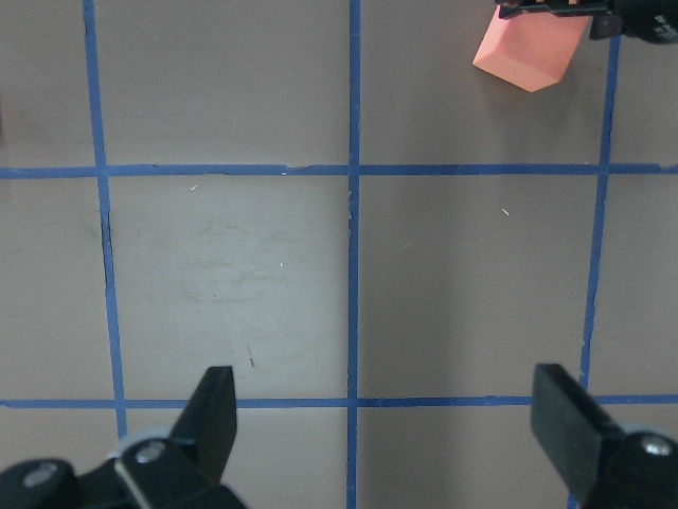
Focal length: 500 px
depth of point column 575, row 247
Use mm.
490 mm, roughly.
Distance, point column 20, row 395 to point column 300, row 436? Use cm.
Looks like 29.3 cm.
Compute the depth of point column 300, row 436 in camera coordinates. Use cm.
Somewhere near 52.4 cm.
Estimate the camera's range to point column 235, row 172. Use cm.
The depth is 47.4 cm.
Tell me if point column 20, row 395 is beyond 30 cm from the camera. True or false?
true
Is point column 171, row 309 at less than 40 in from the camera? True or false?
true
